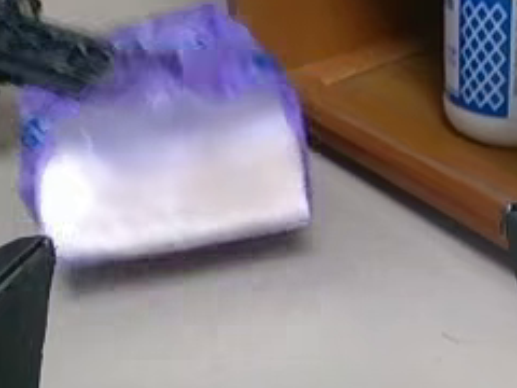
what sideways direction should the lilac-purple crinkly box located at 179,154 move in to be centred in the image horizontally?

right

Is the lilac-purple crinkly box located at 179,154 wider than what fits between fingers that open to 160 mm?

no

